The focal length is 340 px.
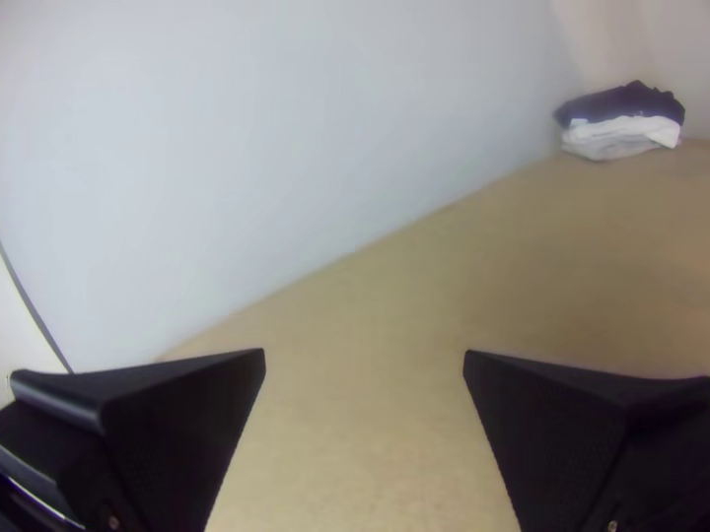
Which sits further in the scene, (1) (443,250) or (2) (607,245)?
(1) (443,250)

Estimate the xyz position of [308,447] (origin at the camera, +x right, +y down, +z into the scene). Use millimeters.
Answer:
(-35, 133, 222)

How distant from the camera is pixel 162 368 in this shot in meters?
0.066

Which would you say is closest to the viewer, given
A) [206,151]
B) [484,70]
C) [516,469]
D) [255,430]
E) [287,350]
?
[516,469]

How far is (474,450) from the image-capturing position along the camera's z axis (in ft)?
0.575

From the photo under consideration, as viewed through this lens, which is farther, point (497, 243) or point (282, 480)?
point (497, 243)

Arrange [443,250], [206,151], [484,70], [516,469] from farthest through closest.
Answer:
[484,70] > [206,151] > [443,250] > [516,469]

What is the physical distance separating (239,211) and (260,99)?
0.809 ft

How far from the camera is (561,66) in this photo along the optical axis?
2.789ft

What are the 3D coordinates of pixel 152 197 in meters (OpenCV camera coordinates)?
(-0.434, -0.148, 0.626)

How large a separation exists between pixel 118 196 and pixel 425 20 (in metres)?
0.841

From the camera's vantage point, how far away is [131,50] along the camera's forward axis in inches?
19.75

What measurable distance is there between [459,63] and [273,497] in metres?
0.946

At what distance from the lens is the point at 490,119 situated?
82.0 cm

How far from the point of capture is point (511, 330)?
0.824 feet

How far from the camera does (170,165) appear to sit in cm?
61.8

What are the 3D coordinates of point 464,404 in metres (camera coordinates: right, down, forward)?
(0.074, 0.094, 0.209)

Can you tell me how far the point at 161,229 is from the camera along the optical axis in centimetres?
65.3

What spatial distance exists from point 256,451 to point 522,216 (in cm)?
42.4

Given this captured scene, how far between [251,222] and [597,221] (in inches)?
25.25

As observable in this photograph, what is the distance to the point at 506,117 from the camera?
834 mm

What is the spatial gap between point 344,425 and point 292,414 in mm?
54
